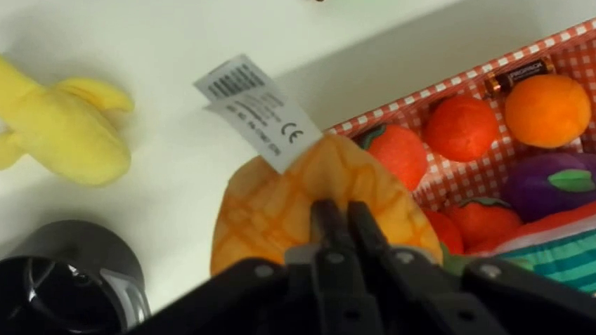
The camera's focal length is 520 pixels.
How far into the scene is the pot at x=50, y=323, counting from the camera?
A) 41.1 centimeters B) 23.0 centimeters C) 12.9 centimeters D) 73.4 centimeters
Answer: A
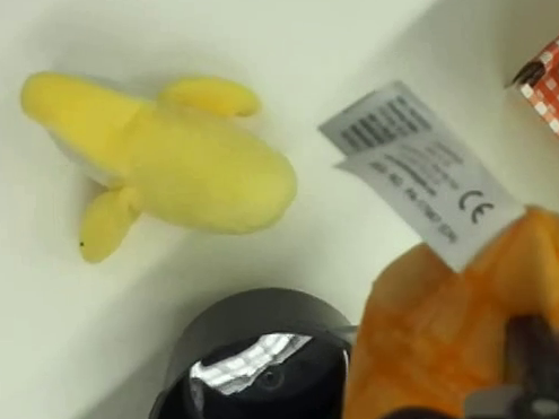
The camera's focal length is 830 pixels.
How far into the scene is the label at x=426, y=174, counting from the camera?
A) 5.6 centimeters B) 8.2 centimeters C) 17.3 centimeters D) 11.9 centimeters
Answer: C
